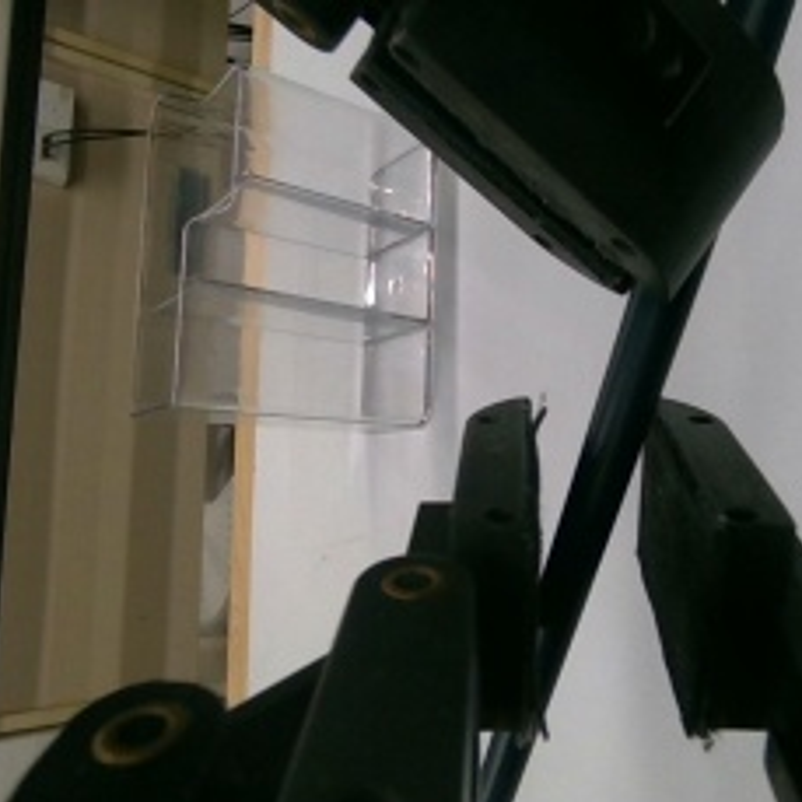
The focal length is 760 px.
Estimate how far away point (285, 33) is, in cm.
48.1
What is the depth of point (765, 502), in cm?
7.5
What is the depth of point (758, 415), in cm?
19.1
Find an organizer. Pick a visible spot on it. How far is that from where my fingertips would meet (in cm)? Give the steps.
Where the fingertips would meet: at (577, 463), depth ≈ 11.2 cm
Organizer: at (288, 218), depth ≈ 27.7 cm
Ahead = object depth − fingertip depth = 27.7 − 11.2 = 16.5 cm
Right of the fingertips ≈ -9.0 cm
Down from the fingertips ≈ -8.0 cm
Straight-line distance = √(ahead² + right² + down²) = √(16.5² + (-9.0)² + (-8.0)²) = 20.4 cm
